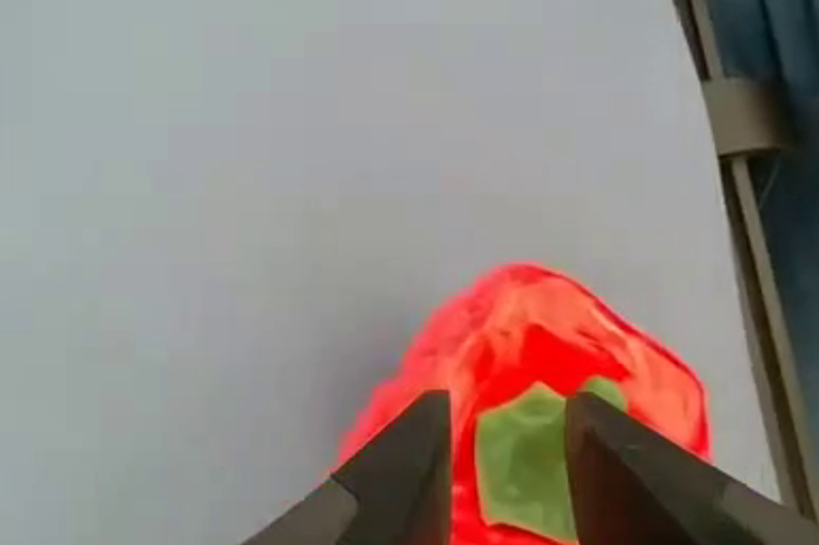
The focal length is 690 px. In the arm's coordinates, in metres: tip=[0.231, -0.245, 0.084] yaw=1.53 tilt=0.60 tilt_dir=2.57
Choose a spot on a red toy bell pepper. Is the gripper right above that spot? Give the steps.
Red toy bell pepper: at (537, 452)
Spot straight below the gripper: (477, 431)
Error right in the image: about 0.010 m
Error up in the image: about -0.004 m
Image right, in the arm's axes = (cos(yaw), sin(yaw)) = (cos(1.53), sin(1.53)) = (0.041, 0.999)
Image up, in the arm's axes = (-sin(yaw), cos(yaw)) = (-0.999, 0.041)
Move = error right * image right + error up * image up = 0.010 * (0.041, 0.999) + (-0.004) * (-0.999, 0.041) = (0.004, 0.010) m
Goal = tip + move = (0.231, -0.245) + (0.004, 0.010) = (0.235, -0.235) m
Distance to move = sqrt(0.004^2 + 0.010^2) = 0.011 m
Lined up (within 0.02 m)? 0.011 < 0.02, so yes
